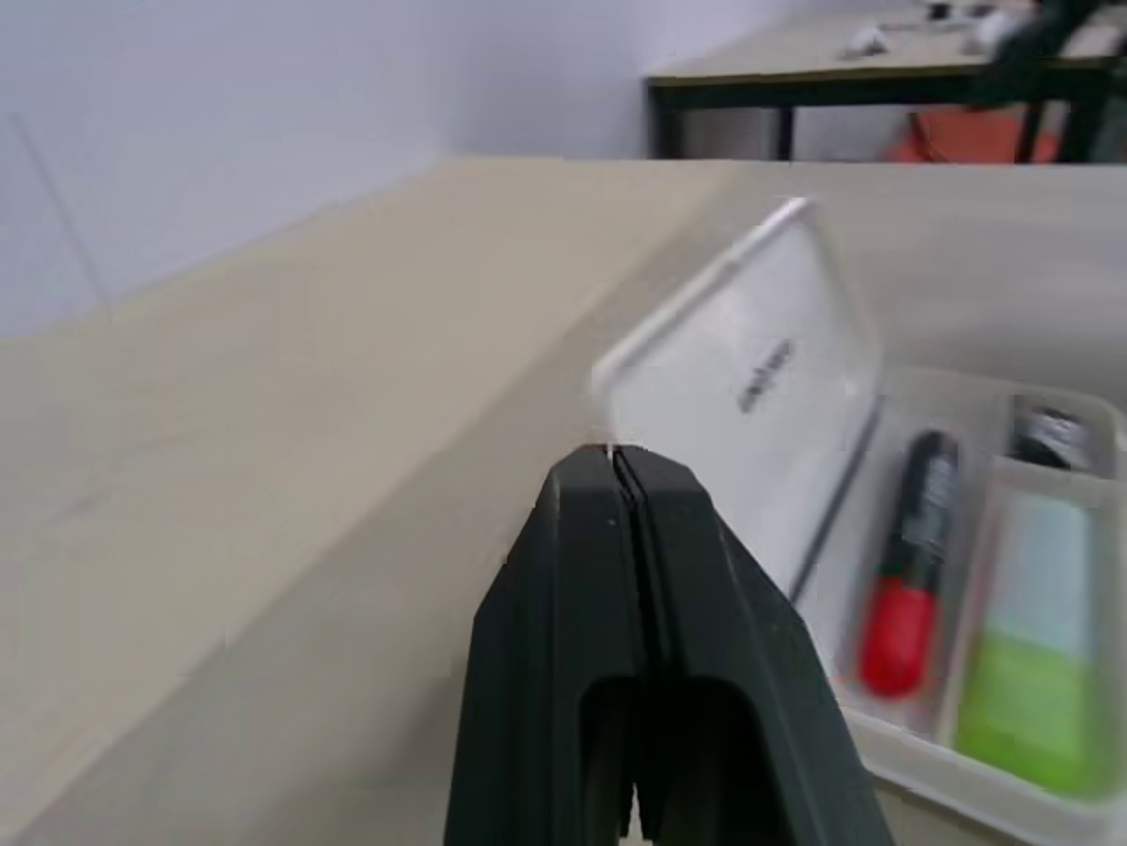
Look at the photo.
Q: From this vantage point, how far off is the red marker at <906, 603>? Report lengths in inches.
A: It's 7.8 in away.
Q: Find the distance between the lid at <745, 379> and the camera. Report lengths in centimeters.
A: 21.9 cm.
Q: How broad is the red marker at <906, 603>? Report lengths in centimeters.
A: Just about 1.7 cm.
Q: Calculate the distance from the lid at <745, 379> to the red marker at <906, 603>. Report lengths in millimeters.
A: Approximately 80 mm.
